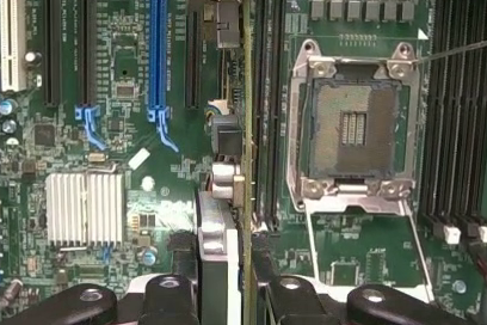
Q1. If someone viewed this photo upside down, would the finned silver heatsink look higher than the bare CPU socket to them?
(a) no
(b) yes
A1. (b) yes

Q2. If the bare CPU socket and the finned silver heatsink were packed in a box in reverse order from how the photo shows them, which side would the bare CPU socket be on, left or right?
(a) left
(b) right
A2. (a) left

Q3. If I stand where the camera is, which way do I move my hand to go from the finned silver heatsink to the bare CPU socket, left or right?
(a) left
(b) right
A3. (b) right

